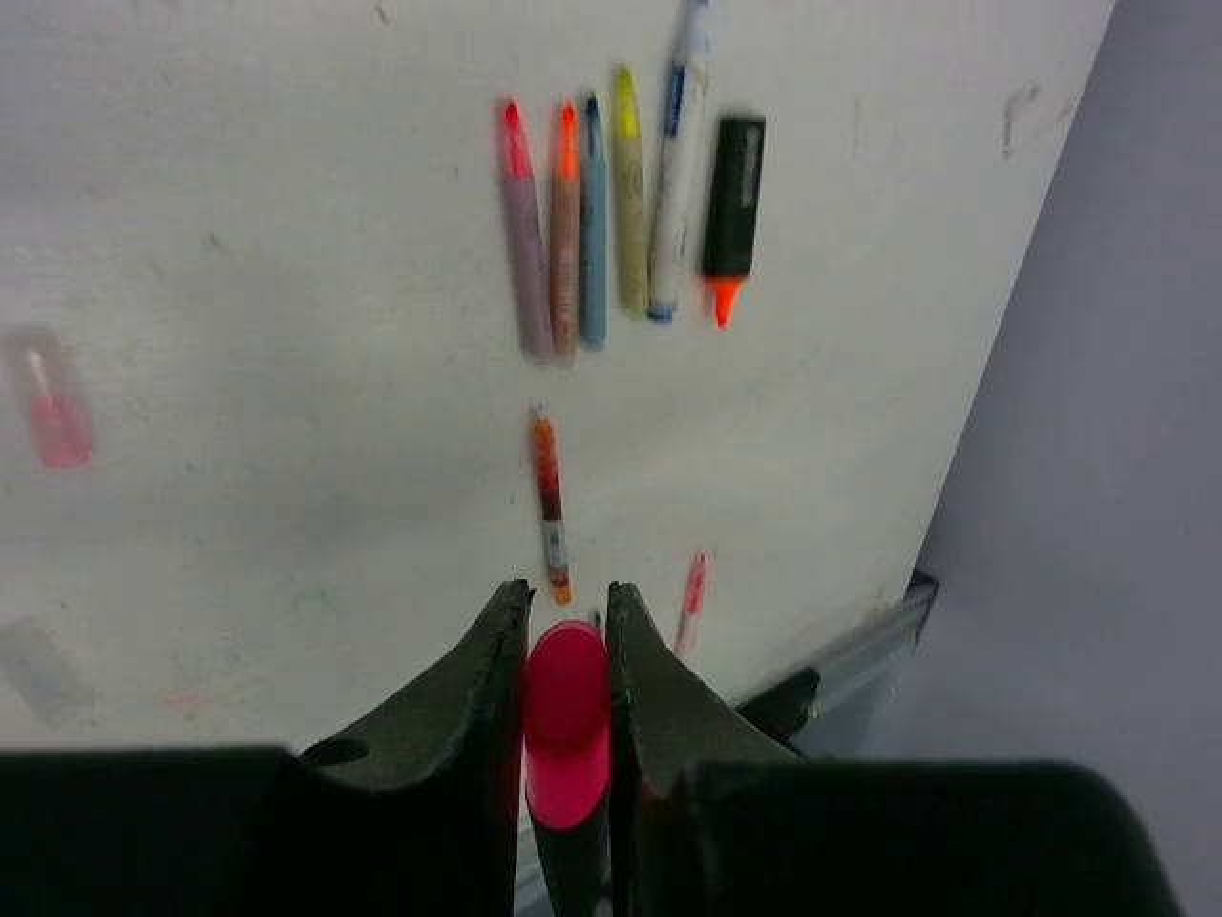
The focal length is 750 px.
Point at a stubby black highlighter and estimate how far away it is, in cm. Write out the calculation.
Position in the image: (739, 134)
Endpoints: (720, 327), (742, 116)
Size in the image = sqrt((742 - 720)^2 + (327 - 116)^2) = 212 px
Physical size: about 9.9 cm
Depth = focal length * physical size / size in the image = 750 * 9.9 / 212 = 35.0 cm
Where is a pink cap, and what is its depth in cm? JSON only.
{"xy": [566, 707], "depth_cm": 13.4}
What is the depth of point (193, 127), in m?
0.21
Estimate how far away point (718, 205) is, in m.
0.35
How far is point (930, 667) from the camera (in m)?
0.81
